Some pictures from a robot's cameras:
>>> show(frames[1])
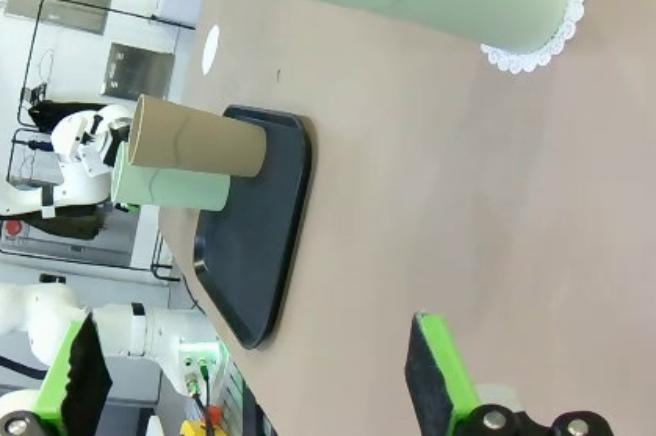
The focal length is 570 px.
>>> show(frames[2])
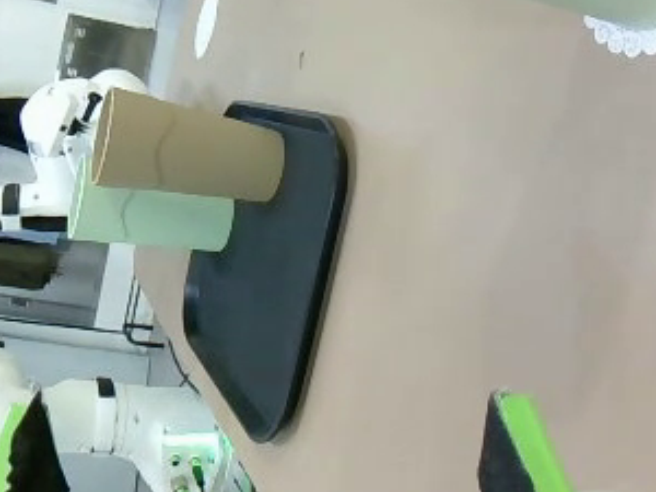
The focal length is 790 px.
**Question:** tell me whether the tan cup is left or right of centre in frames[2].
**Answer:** left

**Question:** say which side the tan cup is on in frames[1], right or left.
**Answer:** left

